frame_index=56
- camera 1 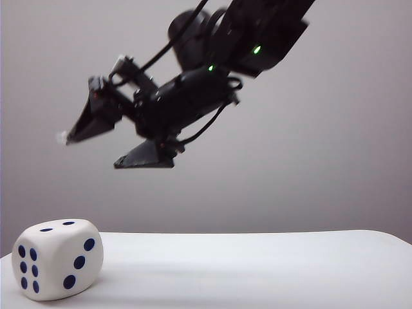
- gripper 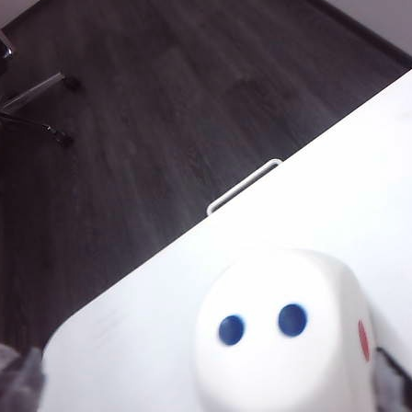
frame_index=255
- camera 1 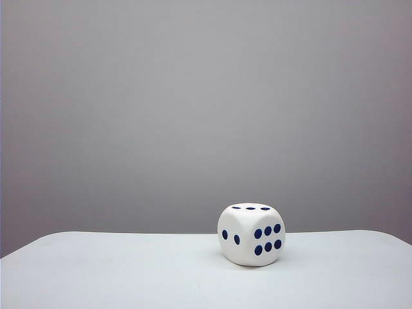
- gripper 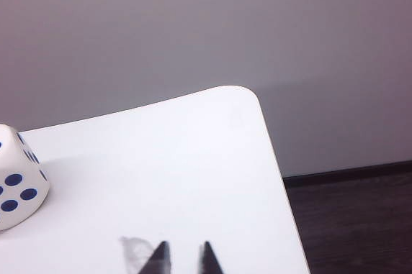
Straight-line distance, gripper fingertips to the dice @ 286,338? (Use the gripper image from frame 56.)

109 millimetres

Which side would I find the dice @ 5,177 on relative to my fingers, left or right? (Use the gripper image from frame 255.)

left

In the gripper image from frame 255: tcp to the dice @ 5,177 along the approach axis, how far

177 millimetres

